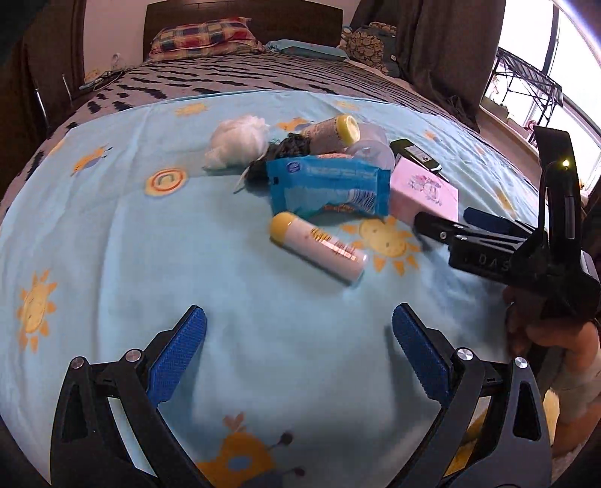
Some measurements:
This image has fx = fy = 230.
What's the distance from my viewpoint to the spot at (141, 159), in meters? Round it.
That's 0.19 m.
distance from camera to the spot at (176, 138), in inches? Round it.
Depth: 9 in.
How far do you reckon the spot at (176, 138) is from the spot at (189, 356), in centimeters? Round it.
Straight line: 25 cm.
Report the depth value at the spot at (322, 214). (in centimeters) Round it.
It's 18 cm away.
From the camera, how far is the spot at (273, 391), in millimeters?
The camera is 92 mm from the spot at (273, 391).
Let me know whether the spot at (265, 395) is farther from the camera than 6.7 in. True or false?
false
